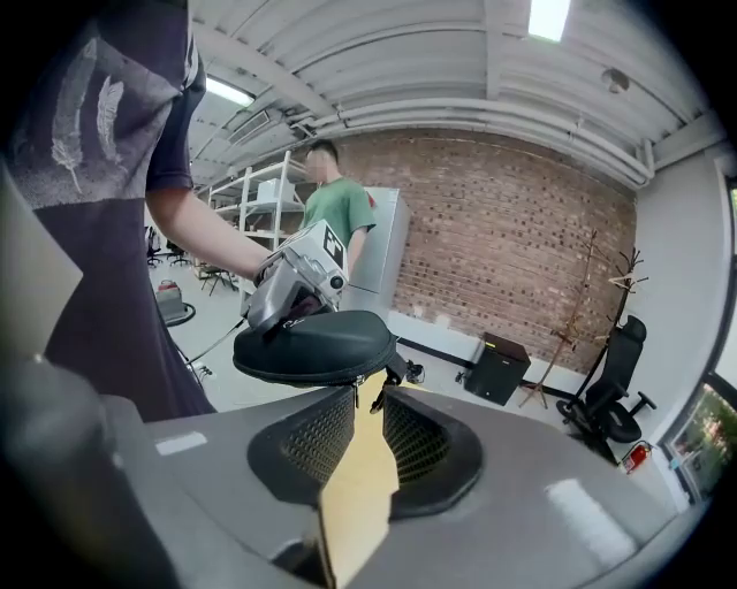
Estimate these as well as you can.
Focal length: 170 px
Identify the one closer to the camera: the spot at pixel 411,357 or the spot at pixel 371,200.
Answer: the spot at pixel 371,200
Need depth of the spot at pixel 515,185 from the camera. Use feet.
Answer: about 4.0 feet
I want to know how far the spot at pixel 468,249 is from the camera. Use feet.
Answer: about 5.2 feet
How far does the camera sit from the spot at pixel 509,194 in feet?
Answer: about 4.2 feet
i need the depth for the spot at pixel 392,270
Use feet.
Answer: about 5.4 feet
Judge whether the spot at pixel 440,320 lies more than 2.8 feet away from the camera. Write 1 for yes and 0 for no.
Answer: 1
